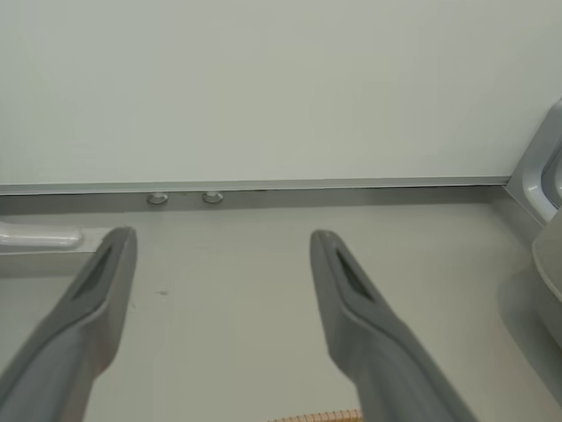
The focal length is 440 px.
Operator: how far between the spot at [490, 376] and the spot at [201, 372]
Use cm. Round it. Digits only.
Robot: 39
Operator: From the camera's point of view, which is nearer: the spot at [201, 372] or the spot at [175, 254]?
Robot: spot at [201, 372]
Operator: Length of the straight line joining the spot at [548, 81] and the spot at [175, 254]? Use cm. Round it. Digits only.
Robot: 65
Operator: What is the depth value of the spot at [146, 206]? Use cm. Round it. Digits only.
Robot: 76
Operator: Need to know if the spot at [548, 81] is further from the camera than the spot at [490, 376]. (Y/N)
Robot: Y.
